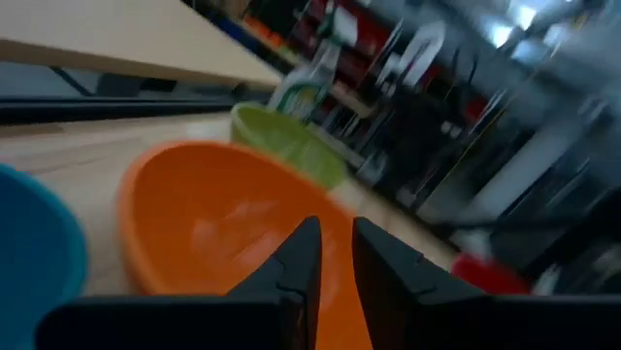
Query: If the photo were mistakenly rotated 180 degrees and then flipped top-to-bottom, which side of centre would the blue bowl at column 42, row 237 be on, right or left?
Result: right
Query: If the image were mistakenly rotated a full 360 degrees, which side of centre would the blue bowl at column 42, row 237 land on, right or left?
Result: left
